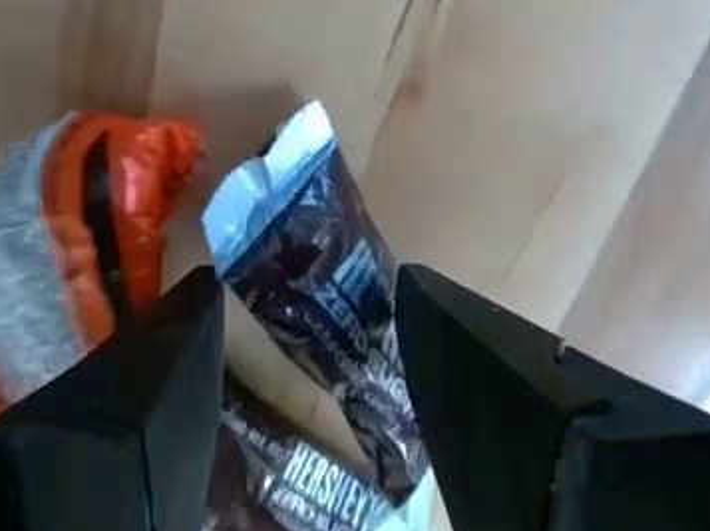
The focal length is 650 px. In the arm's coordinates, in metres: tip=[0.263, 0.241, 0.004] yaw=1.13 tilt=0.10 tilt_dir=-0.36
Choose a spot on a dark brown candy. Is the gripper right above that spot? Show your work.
Dark brown candy: at (309, 265)
Spot straight below the gripper: (323, 293)
Offset right in the image ≈ -0.003 m
Offset up in the image ≈ 0.009 m
Image right, in the arm's axes = (cos(yaw), sin(yaw)) = (cos(1.13), sin(1.13)) = (0.427, 0.904)
Image up, in the arm's axes = (-sin(yaw), cos(yaw)) = (-0.904, 0.427)
Move = offset right * image right + offset up * image up = -0.003 * (0.427, 0.904) + 0.009 * (-0.904, 0.427) = (-0.009, 0.001) m
Goal = tip + move = (0.263, 0.241) + (-0.009, 0.001) = (0.254, 0.242) m
Length of the move = sqrt((-0.009)^2 + 0.001^2) = 0.009 m
Lined up (within 0.02 m)? 0.009 < 0.02, so yes
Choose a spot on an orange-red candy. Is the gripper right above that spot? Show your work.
Orange-red candy: at (72, 229)
Spot straight below the gripper: (323, 293)
Offset right in the image ≈ -0.037 m
Offset up in the image ≈ 0.018 m
Image right, in the arm's axes = (cos(yaw), sin(yaw)) = (cos(1.13), sin(1.13)) = (0.427, 0.904)
Image up, in the arm's axes = (-sin(yaw), cos(yaw)) = (-0.904, 0.427)
Move = offset right * image right + offset up * image up = -0.037 * (0.427, 0.904) + 0.018 * (-0.904, 0.427) = (-0.032, -0.026) m
Goal = tip + move = (0.263, 0.241) + (-0.032, -0.026) = (0.231, 0.215) m
Length of the move = sqrt((-0.032)^2 + (-0.026)^2) = 0.041 m
Lined up (within 0.02 m)? 0.041 >= 0.02, so no
